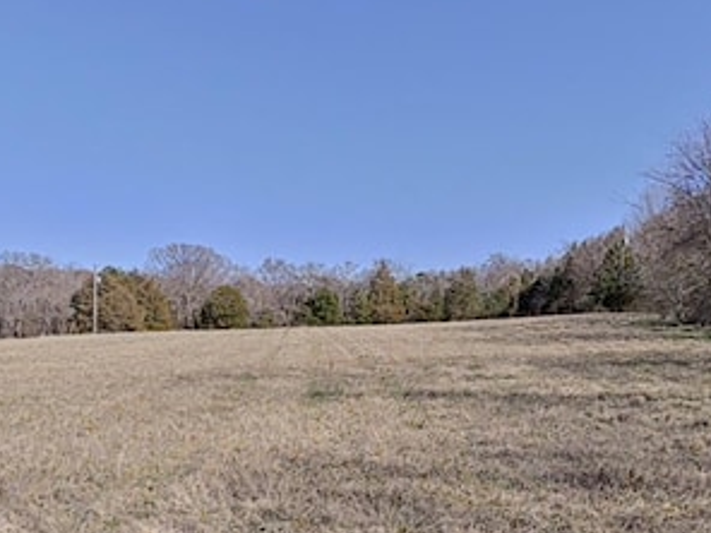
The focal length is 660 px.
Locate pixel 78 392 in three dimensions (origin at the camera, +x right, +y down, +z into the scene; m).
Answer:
(-4.86, 2.39, 12.70)

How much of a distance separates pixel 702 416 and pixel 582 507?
12.0ft

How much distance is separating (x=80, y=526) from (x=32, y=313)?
73.8 meters

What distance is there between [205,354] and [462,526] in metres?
21.5

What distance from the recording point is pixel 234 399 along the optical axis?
10667mm

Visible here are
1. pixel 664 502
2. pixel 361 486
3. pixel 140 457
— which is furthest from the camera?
pixel 140 457

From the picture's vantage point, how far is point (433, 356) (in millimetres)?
17989

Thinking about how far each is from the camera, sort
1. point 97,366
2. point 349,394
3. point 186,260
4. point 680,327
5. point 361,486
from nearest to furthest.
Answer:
1. point 361,486
2. point 349,394
3. point 97,366
4. point 680,327
5. point 186,260

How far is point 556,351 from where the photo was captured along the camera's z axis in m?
17.0

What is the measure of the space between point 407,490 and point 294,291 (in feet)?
221

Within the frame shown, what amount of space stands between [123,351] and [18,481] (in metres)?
23.6

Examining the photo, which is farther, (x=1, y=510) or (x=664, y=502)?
(x=1, y=510)

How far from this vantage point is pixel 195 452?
657cm

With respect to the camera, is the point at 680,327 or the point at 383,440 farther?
the point at 680,327

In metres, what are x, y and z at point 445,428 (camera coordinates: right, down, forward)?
(1.01, 1.80, 6.97)

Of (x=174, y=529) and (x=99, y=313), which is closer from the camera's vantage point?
(x=174, y=529)

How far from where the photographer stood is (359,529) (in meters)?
3.88

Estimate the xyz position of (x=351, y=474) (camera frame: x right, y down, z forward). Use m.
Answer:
(-0.01, 1.71, 5.25)

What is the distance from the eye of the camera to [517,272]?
66227 mm

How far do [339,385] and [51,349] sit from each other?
1009 inches

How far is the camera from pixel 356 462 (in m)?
5.66

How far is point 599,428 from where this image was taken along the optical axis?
21.0 feet

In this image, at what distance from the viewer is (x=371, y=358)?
60.3 ft
